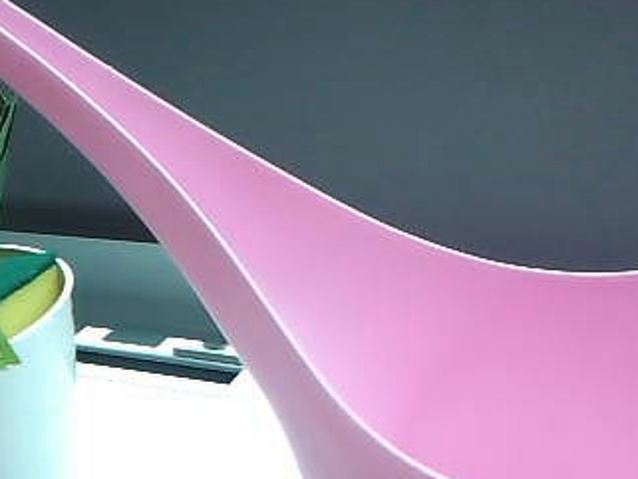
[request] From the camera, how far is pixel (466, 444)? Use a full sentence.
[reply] Seen from the camera, pixel (466, 444) lies at a depth of 0.299 m.
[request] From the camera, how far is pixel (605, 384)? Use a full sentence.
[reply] Seen from the camera, pixel (605, 384) lies at a depth of 0.296 m.
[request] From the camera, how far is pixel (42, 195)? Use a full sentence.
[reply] Seen from the camera, pixel (42, 195) lies at a depth of 0.788 m.
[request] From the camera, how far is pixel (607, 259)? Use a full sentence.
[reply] Seen from the camera, pixel (607, 259) lies at a depth of 0.606 m.
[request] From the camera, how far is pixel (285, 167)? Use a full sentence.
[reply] Seen from the camera, pixel (285, 167) lies at a depth of 0.674 m.
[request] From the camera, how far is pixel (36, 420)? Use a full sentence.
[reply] Seen from the camera, pixel (36, 420) lies at a depth of 0.428 m.
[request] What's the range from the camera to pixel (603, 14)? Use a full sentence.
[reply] Pixel (603, 14) sits 0.544 m from the camera.
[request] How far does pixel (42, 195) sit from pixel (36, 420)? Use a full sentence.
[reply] The Euclidean distance from pixel (36, 420) to pixel (42, 195) measures 0.396 m.
